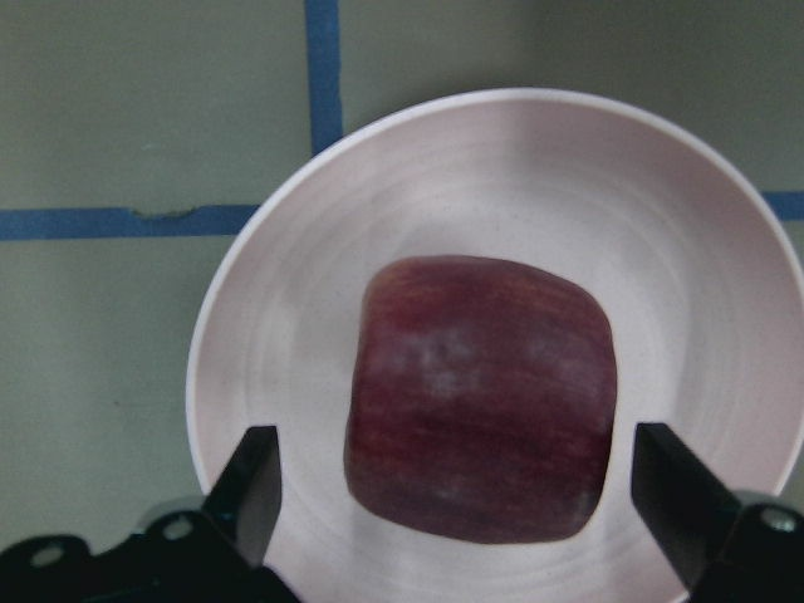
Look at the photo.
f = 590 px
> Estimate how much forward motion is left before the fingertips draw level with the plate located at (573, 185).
about 1.5 inches
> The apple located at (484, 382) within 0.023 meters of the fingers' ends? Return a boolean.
false
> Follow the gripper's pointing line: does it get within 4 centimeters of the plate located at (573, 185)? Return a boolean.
false
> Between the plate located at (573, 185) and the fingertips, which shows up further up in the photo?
the plate located at (573, 185)
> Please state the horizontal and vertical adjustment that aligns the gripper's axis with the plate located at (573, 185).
right 1.5 inches, then up 2.7 inches
